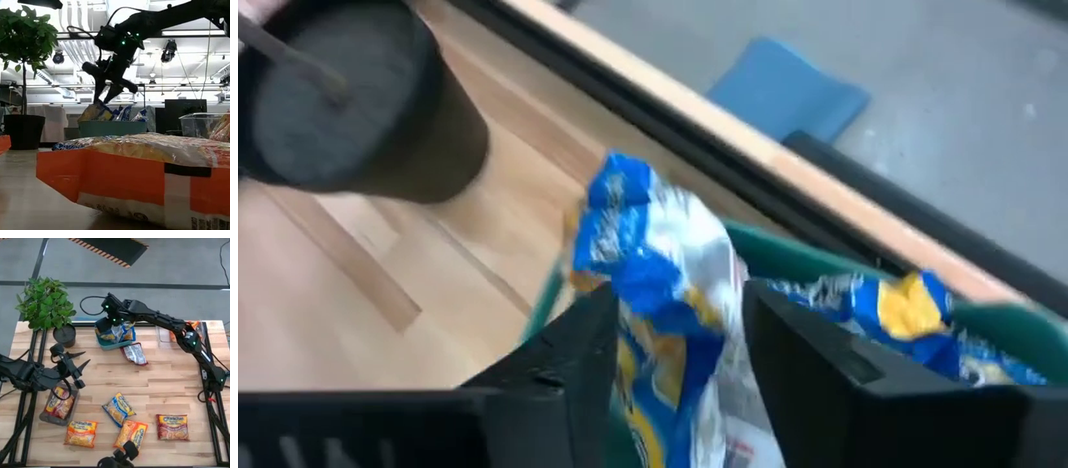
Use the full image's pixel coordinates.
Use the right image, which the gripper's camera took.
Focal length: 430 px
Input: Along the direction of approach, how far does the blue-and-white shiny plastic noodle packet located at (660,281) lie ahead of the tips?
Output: About 0.020 m
